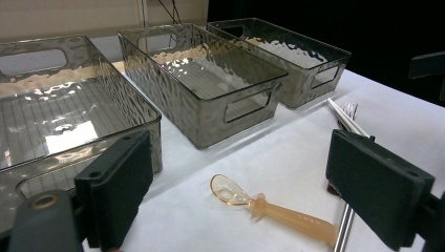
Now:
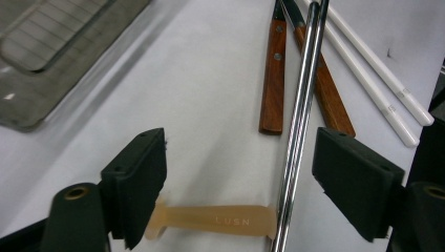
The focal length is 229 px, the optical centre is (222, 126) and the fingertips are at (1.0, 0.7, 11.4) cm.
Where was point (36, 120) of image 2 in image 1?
[207, 144]
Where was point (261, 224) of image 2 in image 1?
[327, 229]
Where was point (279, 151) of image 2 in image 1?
[340, 205]
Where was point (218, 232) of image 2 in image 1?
[296, 229]
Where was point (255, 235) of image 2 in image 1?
[320, 239]
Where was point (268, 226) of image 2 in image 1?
[331, 233]
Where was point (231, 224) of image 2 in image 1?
[308, 220]
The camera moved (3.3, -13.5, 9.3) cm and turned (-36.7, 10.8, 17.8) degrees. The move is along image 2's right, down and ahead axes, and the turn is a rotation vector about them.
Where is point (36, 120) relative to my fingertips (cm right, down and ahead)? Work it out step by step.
Match in image 1: (207, 144)
Lens distortion: small
Corrected for the turn = (207, 144) rotated by (36.7, -10.8, -17.8) degrees = (136, -5)
Disparity in y = -5 - 120 = -125 px
Pixels from centre = -5 - 126 = -131 px
Depth = (focal length · move down - pixels from centre · move ahead) / disparity = (229 · (-13.5) - (-131) · 9.3) / (-125) = (-3091.5 - (-1218.3)) / (-125) = -1873.2 / (-125) = 15.0 cm
Right of the camera ≈ -12.4 cm
Down from the camera ≈ -0.4 cm
Offset = (right, down, depth) - fingertips = (-12.4, -0.4, 15.0) - (1.0, 0.7, 11.4) = (-13.4, -1.1, 3.6) cm
Between the fingers? no
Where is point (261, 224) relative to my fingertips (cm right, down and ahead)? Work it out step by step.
Match in image 1: (327, 229)
Lens distortion: small
Corrected for the turn = (327, 229) rotated by (36.7, -10.8, -17.8) degrees = (277, 48)
Disparity in y = 48 - 224 = -176 px
Pixels from centre = 48 - 126 = -78 px
Depth = (focal length · move down - pixels from centre · move ahead) / disparity = (229 · (-13.5) - (-78) · 9.3) / (-176) = (-3091.5 - (-725.4)) / (-176) = -2366.1 / (-176) = 13.4 cm
Right of the camera = (x - centre x) · depth / focal length = (261 - 222) · 13.4 / 229 = 2.3 cm
Down from the camera = (y - centre y) · depth / focal length = (224 - 126) · 13.4 / 229 = 5.7 cm
Offset = (right, down, depth) - fingertips = (2.3, 5.7, 13.4) - (1.0, 0.7, 11.4) = (1.3, 5.0, 2.0) cm
Between the fingers? no
